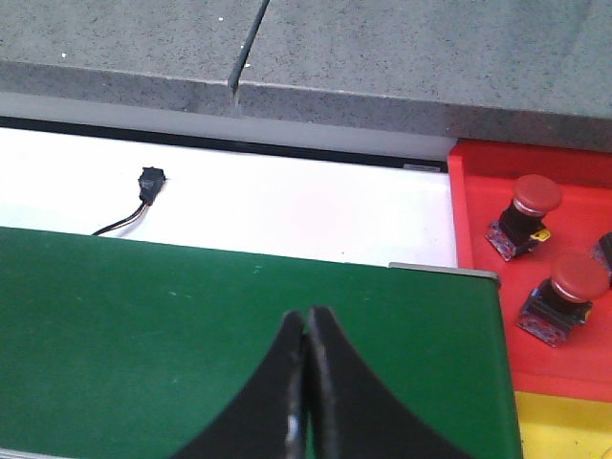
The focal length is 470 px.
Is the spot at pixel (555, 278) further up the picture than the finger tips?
Yes.
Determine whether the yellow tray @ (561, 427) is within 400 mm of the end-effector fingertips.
Yes.
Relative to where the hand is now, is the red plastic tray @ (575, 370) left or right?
For the red plastic tray @ (575, 370), it's right.
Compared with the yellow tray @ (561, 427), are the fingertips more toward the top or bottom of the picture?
The fingertips are closer to the top edge than the yellow tray @ (561, 427).
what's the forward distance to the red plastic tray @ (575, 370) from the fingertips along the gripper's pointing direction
201 mm more.
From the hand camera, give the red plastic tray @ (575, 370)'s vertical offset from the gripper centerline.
About 164 mm down.
